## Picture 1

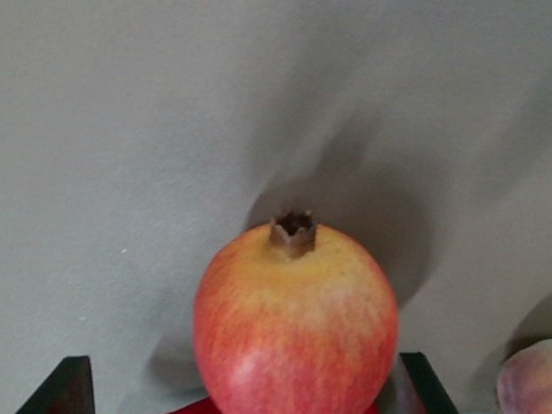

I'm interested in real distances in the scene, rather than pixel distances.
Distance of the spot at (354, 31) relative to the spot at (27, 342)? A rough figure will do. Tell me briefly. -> Somewhere around 9 inches.
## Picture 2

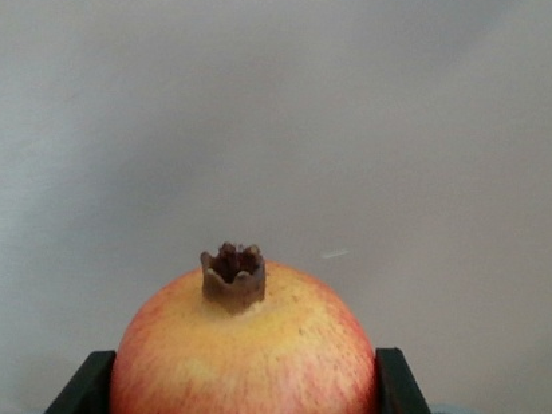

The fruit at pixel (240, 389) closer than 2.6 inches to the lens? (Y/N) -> N
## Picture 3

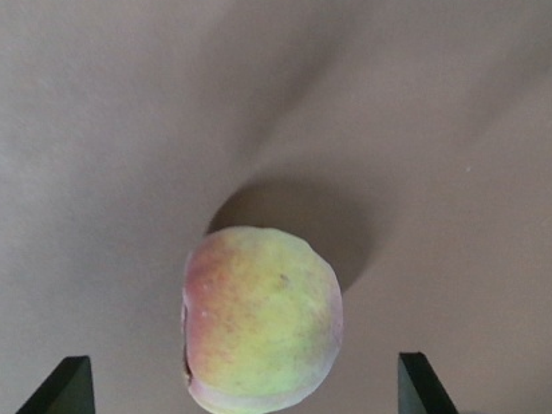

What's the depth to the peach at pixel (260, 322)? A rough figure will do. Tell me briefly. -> 8 inches.
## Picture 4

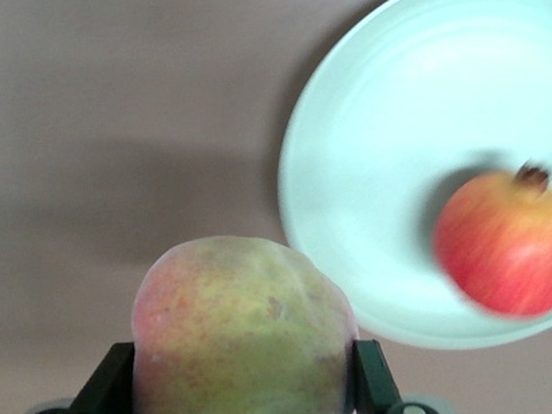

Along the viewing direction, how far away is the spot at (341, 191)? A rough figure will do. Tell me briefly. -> 12 inches from the camera.
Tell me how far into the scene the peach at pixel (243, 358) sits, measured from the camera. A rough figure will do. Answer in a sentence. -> That's 6 inches.
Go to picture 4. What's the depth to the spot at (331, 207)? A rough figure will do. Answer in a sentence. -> It's roughly 12 inches from the lens.
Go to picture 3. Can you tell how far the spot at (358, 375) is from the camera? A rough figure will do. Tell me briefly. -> Looks like 12 inches.
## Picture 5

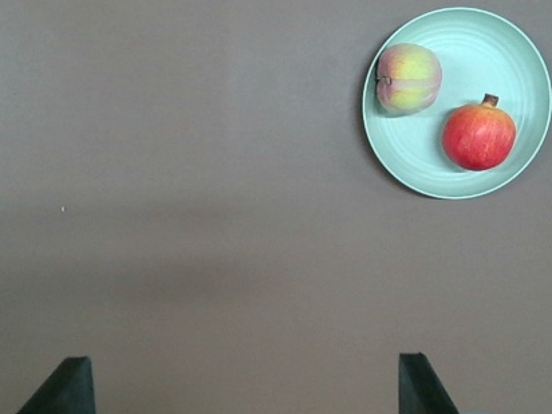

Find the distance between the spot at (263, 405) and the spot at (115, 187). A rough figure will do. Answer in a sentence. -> It's about 13 inches.
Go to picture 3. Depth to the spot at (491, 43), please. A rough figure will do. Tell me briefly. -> 8 inches from the camera.
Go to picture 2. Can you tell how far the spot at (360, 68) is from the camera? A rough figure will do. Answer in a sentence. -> I'd say 13 inches.
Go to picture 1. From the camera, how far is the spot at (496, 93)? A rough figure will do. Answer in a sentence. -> It's roughly 8 inches from the lens.
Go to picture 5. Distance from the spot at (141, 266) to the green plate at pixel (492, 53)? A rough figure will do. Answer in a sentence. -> It comes to 20 inches.
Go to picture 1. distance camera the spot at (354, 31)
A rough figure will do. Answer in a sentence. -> I'd estimate 8 inches.
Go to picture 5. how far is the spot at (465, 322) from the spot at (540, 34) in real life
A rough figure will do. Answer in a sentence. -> It comes to 15 inches.
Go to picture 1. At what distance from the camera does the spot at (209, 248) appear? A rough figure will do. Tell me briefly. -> About 9 inches from the camera.
